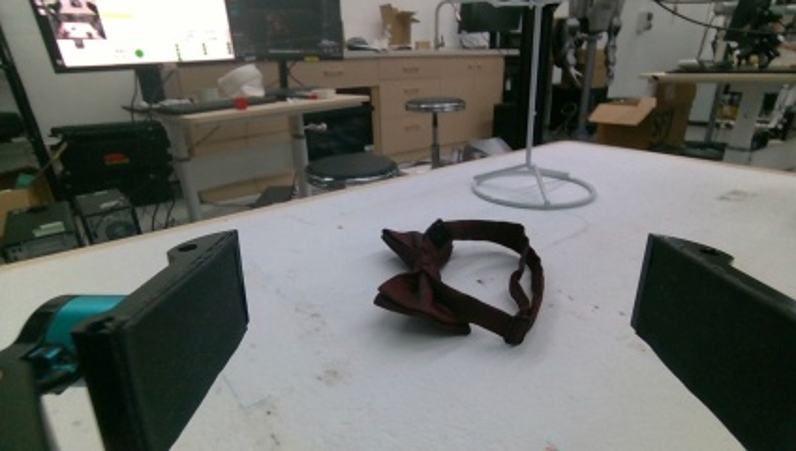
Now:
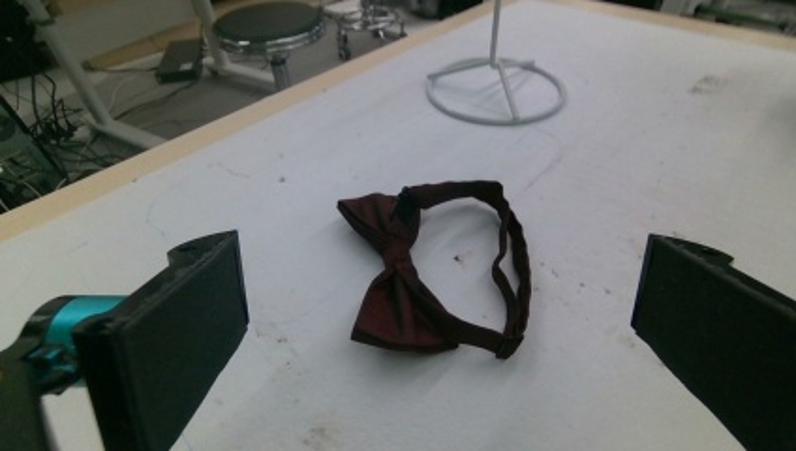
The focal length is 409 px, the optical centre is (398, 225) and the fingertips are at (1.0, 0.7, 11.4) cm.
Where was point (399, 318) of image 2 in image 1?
[418, 296]
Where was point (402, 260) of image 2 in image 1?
[428, 264]
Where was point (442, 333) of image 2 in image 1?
[456, 315]
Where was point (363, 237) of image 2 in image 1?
[398, 255]
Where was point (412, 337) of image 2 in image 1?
[427, 307]
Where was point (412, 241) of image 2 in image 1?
[441, 264]
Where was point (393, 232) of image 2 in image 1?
[424, 248]
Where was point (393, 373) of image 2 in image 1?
[407, 344]
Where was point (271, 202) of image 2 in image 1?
[328, 238]
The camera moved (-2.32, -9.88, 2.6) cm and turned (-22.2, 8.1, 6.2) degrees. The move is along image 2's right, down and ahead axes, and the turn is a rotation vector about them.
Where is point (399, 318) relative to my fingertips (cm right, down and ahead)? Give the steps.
Match in image 1: (418, 296)
Lens distortion: small
Without the rotation = (418, 296) rotated by (22.2, -8.1, -6.2) degrees = (358, 136)
Disparity in y = 136 - 318 = -182 px
Pixels from centre = 136 - 225 = -89 px
Depth = (focal length * move down - pixels from centre * move ahead) / disparity = (409 * (-9.88) - (-89) * 2.6) / (-182) = (-4040.92 - (-231.4)) / (-182) = -3809.52 / (-182) = 20.9 cm
Right of the camera = (x - centre x) * depth / focal length = (399 - 398) * 20.9 / 409 = 0.1 cm
Down from the camera = (y - centre y) * depth / focal length = (318 - 225) * 20.9 / 409 = 4.8 cm
Offset = (right, down, depth) - fingertips = (0.1, 4.8, 20.9) - (1.0, 0.7, 11.4) = (-0.9, 4.1, 9.5) cm
Would closing now pinch that exact spot? no
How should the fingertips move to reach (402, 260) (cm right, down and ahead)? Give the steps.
Match in image 1: (428, 264)
Lens distortion: small
Without the rotation = (428, 264) rotated by (22.2, -8.1, -6.2) degrees = (365, 102)
Disparity in y = 102 - 260 = -158 px
Pixels from centre = 102 - 225 = -123 px
Depth = (focal length * move down - pixels from centre * move ahead) / disparity = (409 * (-9.88) - (-123) * 2.6) / (-158) = (-4040.92 - (-319.8)) / (-158) = -3721.12 / (-158) = 23.6 cm
Right of the camera = (x - centre x) * depth / focal length = (402 - 398) * 23.6 / 409 = 0.2 cm
Down from the camera = (y - centre y) * depth / focal length = (260 - 225) * 23.6 / 409 = 2.0 cm
Offset = (right, down, depth) - fingertips = (0.2, 2.0, 23.6) - (1.0, 0.7, 11.4) = (-0.8, 1.3, 12.2) cm
Would closing now pinch that exact spot? no
